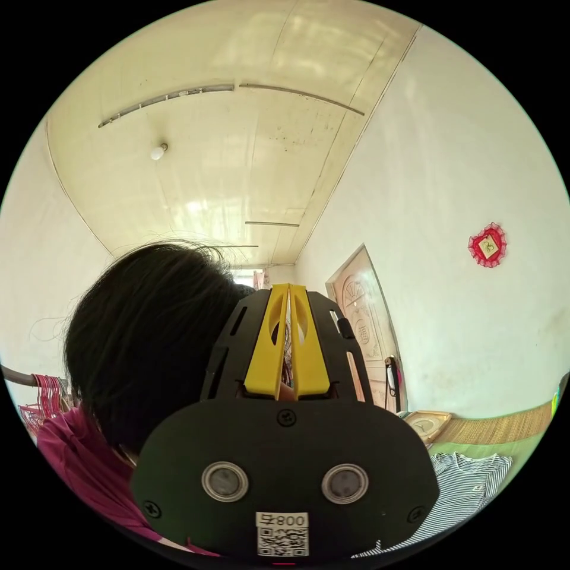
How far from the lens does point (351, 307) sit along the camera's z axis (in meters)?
2.27

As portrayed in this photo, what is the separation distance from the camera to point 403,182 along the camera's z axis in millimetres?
1102

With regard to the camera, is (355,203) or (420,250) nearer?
(420,250)

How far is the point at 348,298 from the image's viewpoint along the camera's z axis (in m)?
2.31

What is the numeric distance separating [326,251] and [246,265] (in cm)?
201.3

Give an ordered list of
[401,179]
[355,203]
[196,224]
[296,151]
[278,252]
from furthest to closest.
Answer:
[278,252] > [196,224] > [355,203] > [296,151] > [401,179]

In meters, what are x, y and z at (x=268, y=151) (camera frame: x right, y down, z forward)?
(-0.179, -1.513, 1.443)

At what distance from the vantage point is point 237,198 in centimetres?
200.2

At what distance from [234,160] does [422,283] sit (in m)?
2.26

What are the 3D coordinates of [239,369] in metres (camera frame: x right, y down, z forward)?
(-0.019, 0.034, 0.065)

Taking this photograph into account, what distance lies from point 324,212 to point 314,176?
0.80m

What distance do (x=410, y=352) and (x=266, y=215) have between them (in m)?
2.61

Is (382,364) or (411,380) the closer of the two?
(411,380)

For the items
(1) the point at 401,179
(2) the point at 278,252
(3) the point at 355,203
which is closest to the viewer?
(1) the point at 401,179

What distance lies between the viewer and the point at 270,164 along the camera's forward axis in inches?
63.03

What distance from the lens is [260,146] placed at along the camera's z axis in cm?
136.8

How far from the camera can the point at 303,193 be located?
213.0 cm

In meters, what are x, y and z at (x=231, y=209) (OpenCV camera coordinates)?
(-0.775, -1.161, 2.179)

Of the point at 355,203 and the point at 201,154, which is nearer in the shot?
the point at 201,154

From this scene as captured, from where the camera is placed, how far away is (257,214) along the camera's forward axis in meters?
2.38

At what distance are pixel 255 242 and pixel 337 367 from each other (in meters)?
3.22

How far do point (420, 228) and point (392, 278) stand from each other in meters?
0.57

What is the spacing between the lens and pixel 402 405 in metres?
1.18
